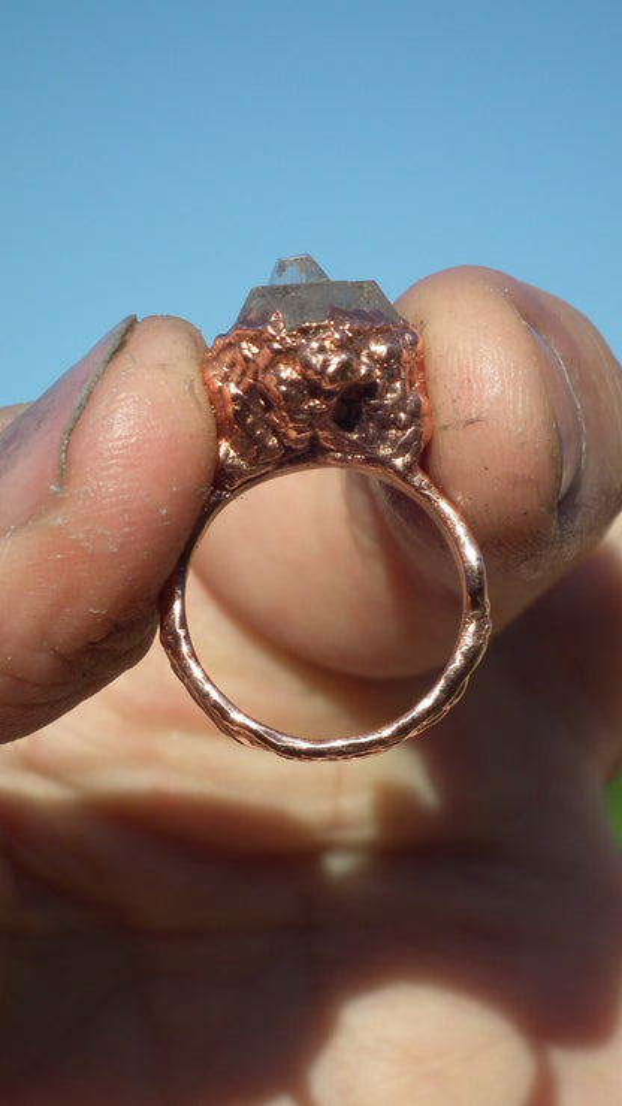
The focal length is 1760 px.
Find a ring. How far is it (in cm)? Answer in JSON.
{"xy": [304, 420], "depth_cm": 11.2}
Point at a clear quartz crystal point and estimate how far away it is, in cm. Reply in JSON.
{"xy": [311, 296], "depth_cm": 11.2}
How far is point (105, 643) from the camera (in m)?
0.111
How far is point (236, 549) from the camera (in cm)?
14.2
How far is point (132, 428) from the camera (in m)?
0.108
